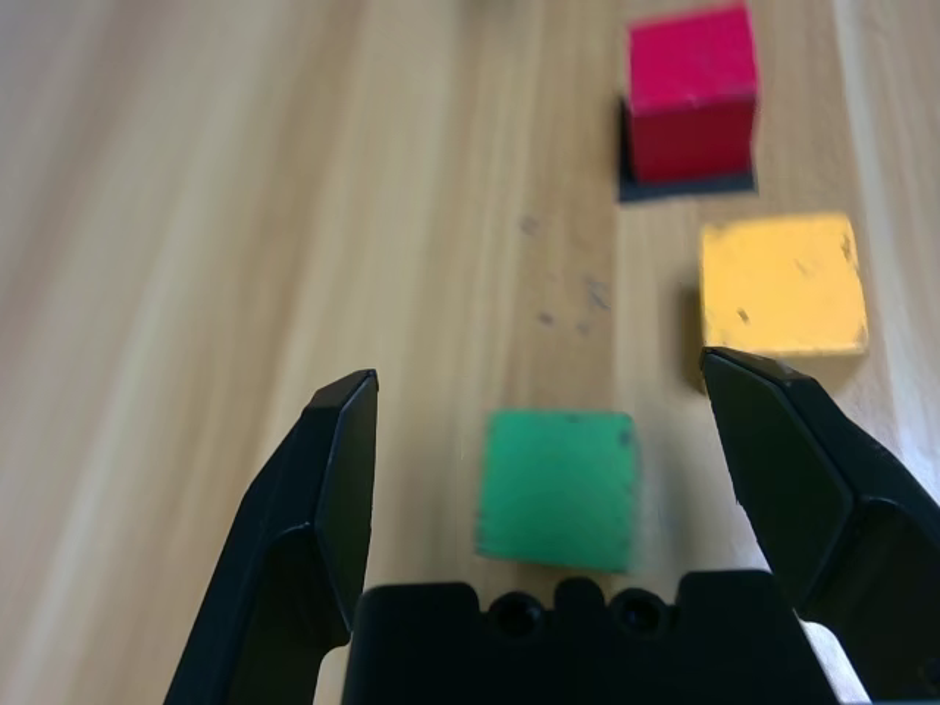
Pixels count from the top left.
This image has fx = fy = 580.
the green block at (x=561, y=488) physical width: 4.2 centimetres.
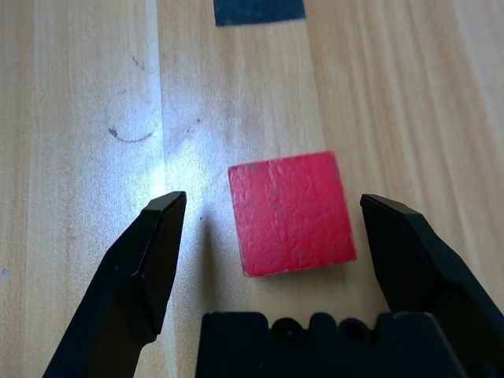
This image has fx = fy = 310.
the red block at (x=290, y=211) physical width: 3.9 centimetres.
